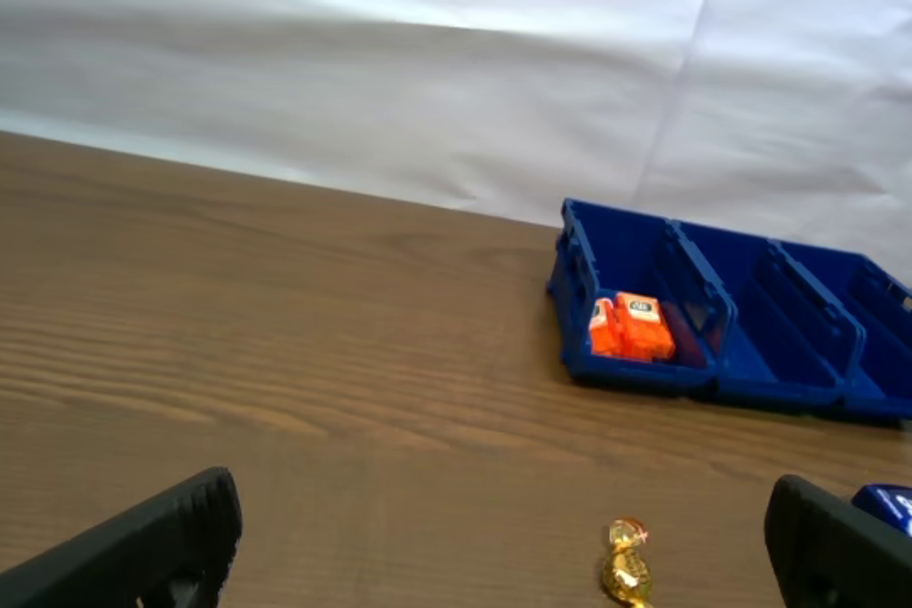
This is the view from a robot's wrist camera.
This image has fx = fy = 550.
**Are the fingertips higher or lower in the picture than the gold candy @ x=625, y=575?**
In the picture, the fingertips appear higher than the gold candy @ x=625, y=575.

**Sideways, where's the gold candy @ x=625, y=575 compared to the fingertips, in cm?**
From here, 5.8 cm right.

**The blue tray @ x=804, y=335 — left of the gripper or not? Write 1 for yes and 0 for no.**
0

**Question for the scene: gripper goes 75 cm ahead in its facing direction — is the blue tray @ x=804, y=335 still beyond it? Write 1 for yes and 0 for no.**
0

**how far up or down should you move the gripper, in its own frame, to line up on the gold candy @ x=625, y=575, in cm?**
It's 16.1 cm down in the gripper's frame.

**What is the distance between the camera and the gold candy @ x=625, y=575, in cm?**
The gold candy @ x=625, y=575 sits about 26.5 cm away.

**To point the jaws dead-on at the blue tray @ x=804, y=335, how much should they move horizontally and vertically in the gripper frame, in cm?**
Go 22.7 cm right and 13.9 cm down.

